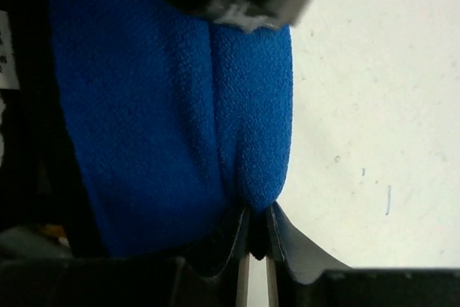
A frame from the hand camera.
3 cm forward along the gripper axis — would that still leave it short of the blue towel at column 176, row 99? No
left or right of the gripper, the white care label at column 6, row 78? Left
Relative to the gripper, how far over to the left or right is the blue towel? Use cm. Left by 2.9 cm
